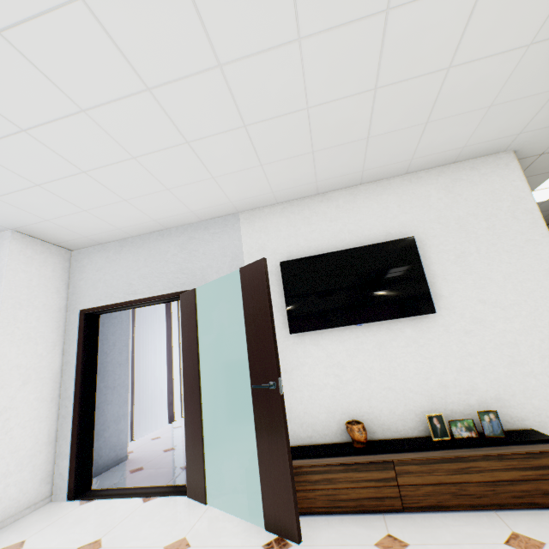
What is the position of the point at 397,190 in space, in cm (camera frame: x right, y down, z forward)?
(139, -94, 310)

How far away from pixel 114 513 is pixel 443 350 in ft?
11.5

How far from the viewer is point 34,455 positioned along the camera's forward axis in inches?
117

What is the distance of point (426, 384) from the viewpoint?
2.58 m

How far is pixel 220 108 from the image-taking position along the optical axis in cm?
200

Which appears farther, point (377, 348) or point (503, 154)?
point (503, 154)

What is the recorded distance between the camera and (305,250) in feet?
10.4

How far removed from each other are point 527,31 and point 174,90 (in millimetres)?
2301

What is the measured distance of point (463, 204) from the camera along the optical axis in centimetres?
291

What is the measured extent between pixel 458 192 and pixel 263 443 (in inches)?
123

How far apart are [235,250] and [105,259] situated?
1.86 metres

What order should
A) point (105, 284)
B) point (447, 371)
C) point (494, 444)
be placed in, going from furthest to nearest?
point (105, 284) > point (447, 371) > point (494, 444)

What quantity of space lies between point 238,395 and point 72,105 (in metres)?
2.82

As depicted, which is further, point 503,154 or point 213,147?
point 503,154

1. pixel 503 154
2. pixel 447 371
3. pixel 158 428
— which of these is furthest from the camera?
pixel 158 428

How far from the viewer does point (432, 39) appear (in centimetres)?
172

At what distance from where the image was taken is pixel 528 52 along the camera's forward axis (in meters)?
1.89

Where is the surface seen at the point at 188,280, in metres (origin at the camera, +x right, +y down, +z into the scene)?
(-1.06, 0.08, 3.38)

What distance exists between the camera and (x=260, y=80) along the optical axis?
1.83m

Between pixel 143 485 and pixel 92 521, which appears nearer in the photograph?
pixel 92 521

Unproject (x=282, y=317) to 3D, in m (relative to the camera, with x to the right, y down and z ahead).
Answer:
(0.09, 0.48, 3.03)

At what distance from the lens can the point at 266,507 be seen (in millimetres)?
2066

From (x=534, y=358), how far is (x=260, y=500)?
8.81ft
